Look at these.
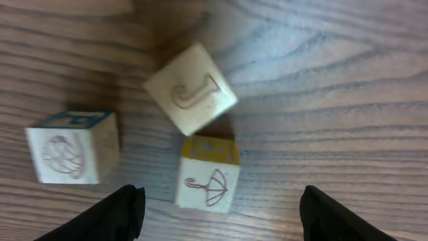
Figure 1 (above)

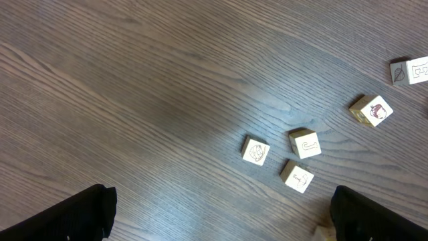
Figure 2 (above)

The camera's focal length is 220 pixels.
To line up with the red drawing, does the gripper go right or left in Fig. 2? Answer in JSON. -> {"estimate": "right"}
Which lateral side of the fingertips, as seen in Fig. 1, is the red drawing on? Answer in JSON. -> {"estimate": "left"}
